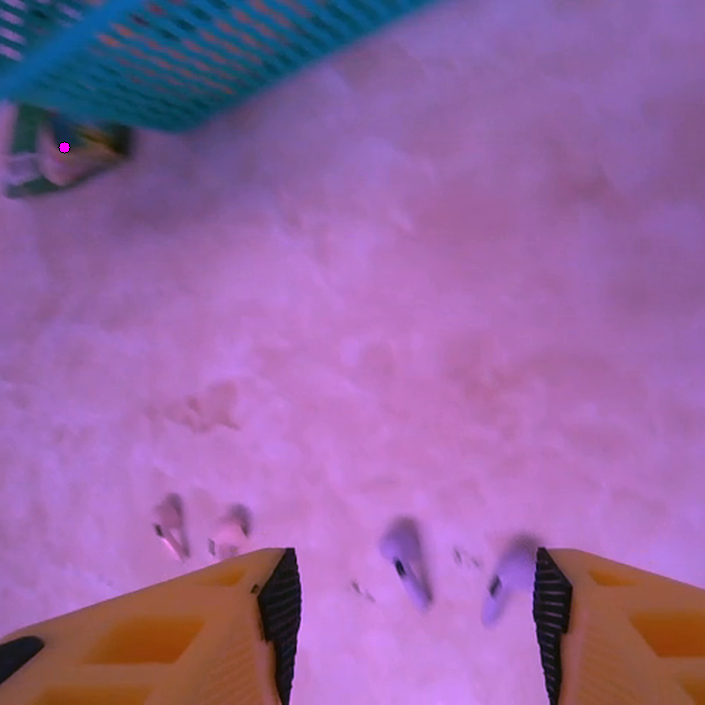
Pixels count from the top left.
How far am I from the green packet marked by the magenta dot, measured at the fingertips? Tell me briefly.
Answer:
roughly 41.8 cm
